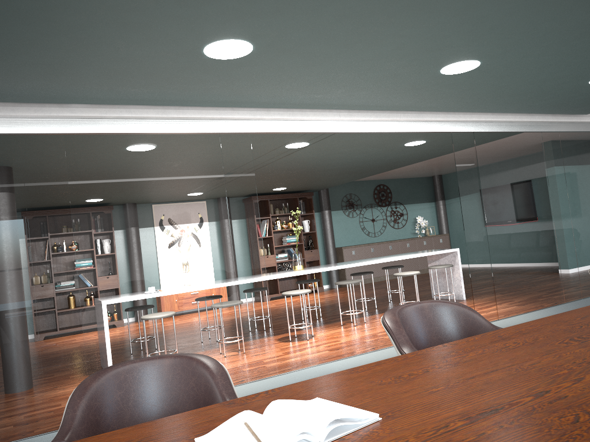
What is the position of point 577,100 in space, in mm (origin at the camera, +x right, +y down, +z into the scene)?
(2607, -1113, 4713)

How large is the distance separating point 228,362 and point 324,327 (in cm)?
263

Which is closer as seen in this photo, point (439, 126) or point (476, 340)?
point (476, 340)

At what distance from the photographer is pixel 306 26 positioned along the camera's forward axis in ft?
7.84

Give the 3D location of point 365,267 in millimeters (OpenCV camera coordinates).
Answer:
(1480, 973, 10714)

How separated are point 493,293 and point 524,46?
2514 mm

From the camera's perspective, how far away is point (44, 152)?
10.3ft

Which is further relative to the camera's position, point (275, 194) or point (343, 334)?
point (275, 194)

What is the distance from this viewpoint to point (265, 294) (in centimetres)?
373

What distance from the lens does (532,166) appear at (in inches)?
205

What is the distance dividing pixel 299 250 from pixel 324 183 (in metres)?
1.59

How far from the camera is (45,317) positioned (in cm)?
305

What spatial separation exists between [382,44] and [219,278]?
1.87 metres

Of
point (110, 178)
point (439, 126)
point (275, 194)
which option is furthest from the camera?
point (275, 194)

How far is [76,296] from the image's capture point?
314 centimetres

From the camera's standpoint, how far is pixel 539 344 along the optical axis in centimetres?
130

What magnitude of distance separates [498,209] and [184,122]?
3109 mm

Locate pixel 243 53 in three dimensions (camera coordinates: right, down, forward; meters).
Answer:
(-0.26, -0.85, 2.60)

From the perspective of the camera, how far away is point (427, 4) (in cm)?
231

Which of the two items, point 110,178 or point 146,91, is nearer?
point 146,91

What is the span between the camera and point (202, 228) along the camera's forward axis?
3.55 meters

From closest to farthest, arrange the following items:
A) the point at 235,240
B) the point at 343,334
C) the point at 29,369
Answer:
the point at 29,369 → the point at 235,240 → the point at 343,334

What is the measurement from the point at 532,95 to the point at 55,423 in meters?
4.29
